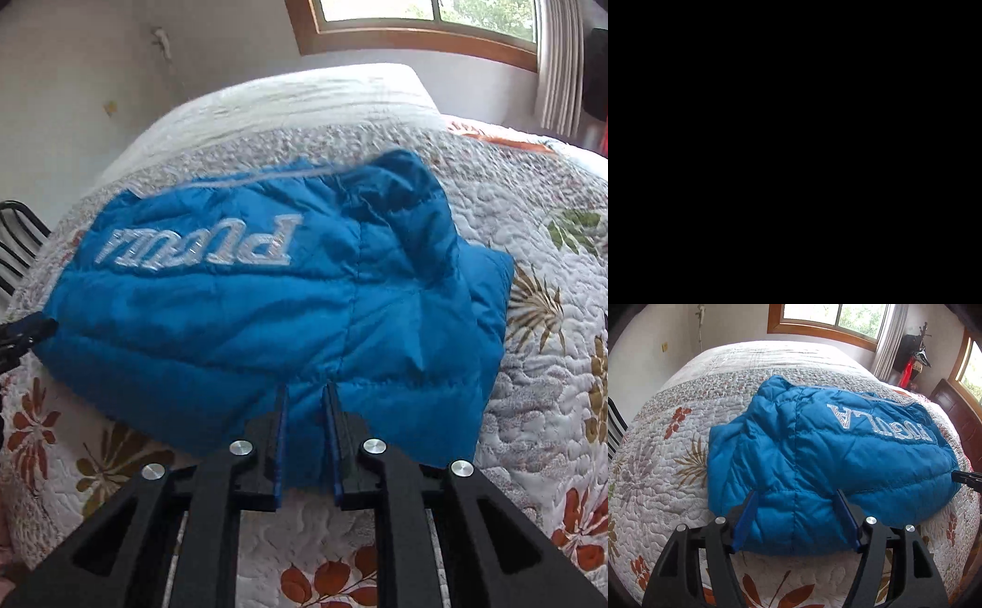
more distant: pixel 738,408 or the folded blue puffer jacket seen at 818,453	pixel 738,408
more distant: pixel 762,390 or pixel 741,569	pixel 762,390
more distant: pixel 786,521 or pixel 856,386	pixel 856,386
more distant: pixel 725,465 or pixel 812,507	pixel 725,465
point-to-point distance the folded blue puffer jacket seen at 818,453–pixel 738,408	8.5 inches
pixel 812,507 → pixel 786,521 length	1.0 inches
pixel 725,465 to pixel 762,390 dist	4.8 inches
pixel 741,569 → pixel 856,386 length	20.8 inches
